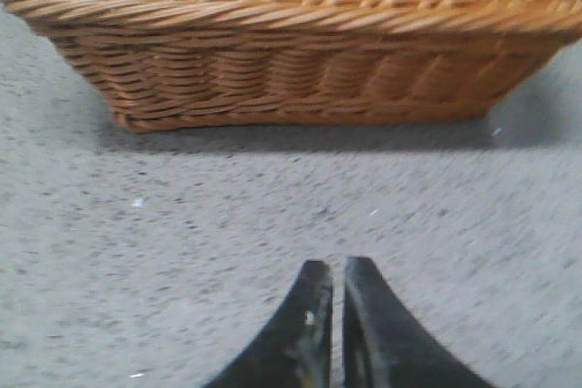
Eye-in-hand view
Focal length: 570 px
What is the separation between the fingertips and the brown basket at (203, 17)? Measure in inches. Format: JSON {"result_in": 4.7}
